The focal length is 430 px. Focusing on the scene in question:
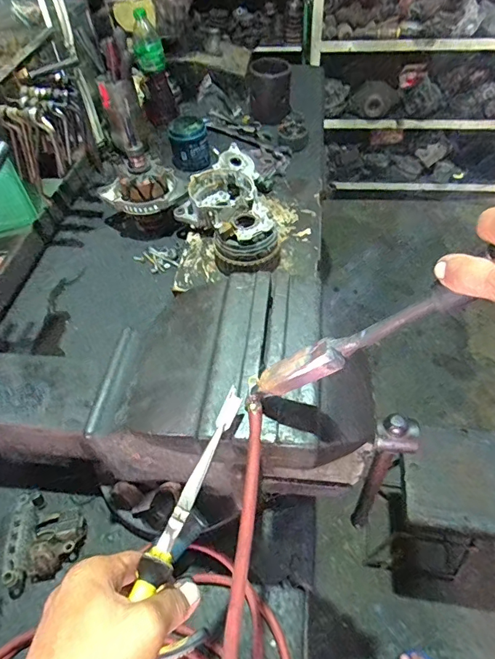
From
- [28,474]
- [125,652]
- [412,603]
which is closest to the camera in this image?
[125,652]

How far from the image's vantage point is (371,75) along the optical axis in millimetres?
1997

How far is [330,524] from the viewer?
1.352m

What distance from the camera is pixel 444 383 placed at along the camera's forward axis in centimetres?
169.1

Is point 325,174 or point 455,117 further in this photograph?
point 455,117

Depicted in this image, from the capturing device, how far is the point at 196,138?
107.1cm

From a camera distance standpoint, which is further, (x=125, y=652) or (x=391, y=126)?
(x=391, y=126)

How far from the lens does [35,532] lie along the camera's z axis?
563mm

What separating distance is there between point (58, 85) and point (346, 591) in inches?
56.59

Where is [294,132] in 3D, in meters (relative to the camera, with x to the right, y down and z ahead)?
(0.125, -0.522, 1.146)

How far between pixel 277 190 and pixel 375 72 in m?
1.411

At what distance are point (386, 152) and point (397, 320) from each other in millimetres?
2382

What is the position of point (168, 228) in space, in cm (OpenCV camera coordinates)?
(-17.8, -22.8, 97.5)

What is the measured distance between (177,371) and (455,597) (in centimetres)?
126.8

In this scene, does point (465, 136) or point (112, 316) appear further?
point (465, 136)

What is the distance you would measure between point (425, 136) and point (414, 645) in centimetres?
224.1

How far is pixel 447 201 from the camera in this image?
7.836 ft

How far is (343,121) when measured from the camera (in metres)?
2.169

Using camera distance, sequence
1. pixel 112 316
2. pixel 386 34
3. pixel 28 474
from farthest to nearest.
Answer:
pixel 386 34 → pixel 112 316 → pixel 28 474

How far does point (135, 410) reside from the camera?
0.424 metres

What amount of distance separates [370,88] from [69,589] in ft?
7.484

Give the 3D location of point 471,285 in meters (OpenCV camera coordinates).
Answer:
(0.115, -0.023, 0.223)

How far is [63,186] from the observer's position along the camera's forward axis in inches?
39.91
